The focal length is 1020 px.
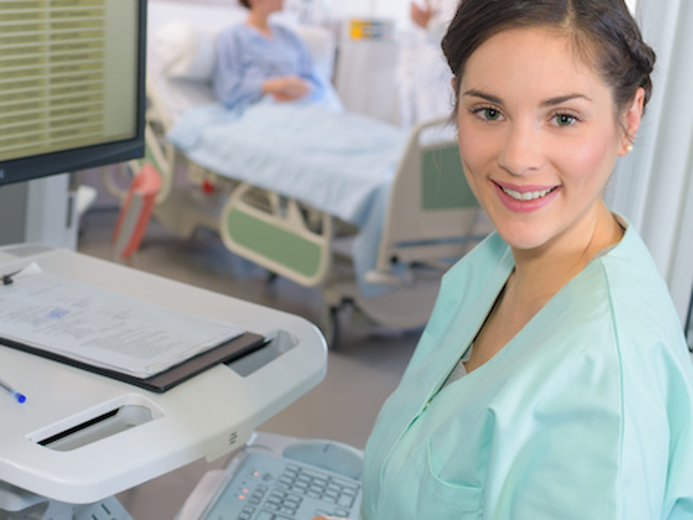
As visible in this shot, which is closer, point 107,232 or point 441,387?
point 441,387

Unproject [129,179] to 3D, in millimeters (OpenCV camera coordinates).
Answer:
(-995, -370, 4654)

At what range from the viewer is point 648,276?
0.92m

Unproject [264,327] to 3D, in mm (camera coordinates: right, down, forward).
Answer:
(-117, 96, 1445)

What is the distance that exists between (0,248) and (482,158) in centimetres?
98

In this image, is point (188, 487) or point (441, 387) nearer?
point (441, 387)

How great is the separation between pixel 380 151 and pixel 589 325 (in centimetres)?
317

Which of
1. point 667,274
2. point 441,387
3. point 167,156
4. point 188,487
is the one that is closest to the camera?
point 441,387

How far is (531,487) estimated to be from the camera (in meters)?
0.81

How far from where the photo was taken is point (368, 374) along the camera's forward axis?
345 centimetres

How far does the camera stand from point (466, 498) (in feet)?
2.88

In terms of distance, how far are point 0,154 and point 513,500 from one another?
87 centimetres

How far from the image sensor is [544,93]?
2.93 feet

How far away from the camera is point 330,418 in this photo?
305cm

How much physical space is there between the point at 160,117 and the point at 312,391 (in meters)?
1.63

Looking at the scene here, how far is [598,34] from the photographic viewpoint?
2.96 feet

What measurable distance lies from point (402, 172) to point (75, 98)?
2.01m

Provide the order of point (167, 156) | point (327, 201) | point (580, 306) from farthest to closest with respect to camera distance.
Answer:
point (167, 156)
point (327, 201)
point (580, 306)

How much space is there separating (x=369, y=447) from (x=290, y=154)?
275 cm

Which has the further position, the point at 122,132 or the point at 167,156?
the point at 167,156

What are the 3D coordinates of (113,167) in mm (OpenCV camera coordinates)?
(-1088, -431, 4734)

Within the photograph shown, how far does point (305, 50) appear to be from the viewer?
4.79 m

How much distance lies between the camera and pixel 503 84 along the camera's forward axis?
2.99ft
